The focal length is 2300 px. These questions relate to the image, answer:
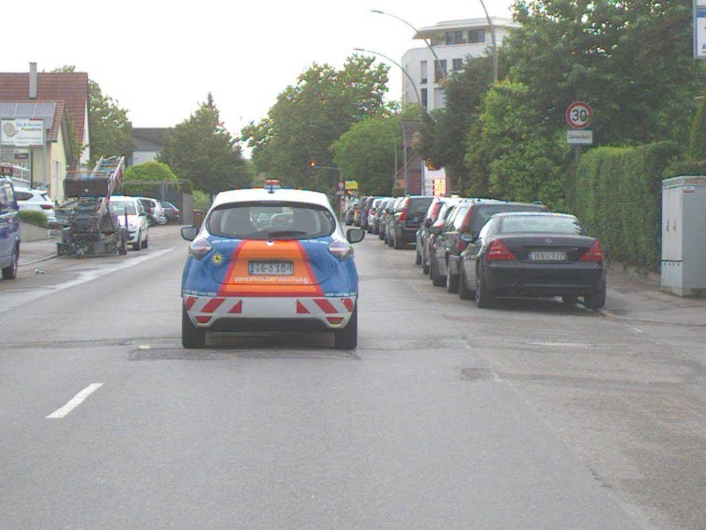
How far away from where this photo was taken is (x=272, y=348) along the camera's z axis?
21.9 metres

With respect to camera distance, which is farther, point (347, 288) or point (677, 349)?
point (677, 349)

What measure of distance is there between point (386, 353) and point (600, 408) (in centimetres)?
569

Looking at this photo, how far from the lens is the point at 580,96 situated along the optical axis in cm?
5079

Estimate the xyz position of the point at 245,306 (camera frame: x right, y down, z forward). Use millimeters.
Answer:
(-993, 380, 21283)

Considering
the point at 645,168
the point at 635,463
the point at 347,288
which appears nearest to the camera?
the point at 635,463

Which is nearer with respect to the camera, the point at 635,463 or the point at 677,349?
the point at 635,463

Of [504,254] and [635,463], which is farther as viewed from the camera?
[504,254]

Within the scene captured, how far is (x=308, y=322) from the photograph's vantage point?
21280 millimetres

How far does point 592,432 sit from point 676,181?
77.4 ft

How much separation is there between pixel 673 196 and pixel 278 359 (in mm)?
18209

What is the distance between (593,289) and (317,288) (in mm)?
9465

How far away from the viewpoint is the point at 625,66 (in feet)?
164

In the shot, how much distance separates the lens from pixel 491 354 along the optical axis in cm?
2203

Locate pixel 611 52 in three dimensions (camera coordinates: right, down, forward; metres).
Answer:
(5.72, -4.67, 50.73)

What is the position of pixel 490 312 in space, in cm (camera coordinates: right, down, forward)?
(176, 61, 2943)

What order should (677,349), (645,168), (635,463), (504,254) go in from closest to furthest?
(635,463) → (677,349) → (504,254) → (645,168)

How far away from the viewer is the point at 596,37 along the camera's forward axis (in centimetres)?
4994

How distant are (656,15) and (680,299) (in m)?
17.8

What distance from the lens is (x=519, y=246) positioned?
30.1 metres

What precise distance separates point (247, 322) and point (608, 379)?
3.57 metres

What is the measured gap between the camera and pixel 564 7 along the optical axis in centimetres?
5042

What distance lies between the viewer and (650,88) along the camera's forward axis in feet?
167
